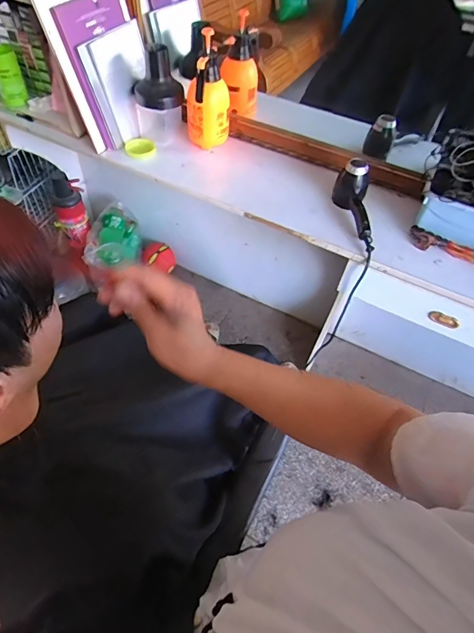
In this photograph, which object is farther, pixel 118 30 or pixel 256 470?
pixel 118 30

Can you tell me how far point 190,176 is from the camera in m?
1.136

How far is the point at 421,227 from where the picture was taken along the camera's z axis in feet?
3.372

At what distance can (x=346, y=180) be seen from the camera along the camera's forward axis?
1046 millimetres

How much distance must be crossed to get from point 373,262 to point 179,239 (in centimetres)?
107.2

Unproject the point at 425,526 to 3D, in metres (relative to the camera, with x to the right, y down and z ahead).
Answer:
(0.110, 0.123, 0.231)

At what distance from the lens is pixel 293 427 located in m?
0.384

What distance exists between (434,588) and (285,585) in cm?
9.5

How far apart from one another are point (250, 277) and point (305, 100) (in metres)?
0.766

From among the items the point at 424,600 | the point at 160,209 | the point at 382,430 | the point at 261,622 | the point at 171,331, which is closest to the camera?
the point at 424,600

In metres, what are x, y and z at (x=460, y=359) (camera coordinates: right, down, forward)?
(0.815, 0.155, 1.439)

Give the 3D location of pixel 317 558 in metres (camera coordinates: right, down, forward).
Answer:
(0.053, 0.160, 0.260)

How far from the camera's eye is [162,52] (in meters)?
1.095

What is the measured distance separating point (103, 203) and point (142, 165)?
2.672 feet

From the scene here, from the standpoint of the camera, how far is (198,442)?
0.733 m

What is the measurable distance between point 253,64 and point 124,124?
441 mm

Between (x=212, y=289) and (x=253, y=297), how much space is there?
24.1cm

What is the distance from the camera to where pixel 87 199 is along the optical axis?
1.909 m

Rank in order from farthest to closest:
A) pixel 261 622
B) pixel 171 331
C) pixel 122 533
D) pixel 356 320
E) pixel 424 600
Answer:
1. pixel 356 320
2. pixel 122 533
3. pixel 171 331
4. pixel 261 622
5. pixel 424 600

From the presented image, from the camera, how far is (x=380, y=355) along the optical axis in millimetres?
1654

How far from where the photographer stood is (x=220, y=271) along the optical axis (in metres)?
1.822

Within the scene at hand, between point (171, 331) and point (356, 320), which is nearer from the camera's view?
point (171, 331)

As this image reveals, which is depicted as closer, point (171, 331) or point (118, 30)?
point (171, 331)
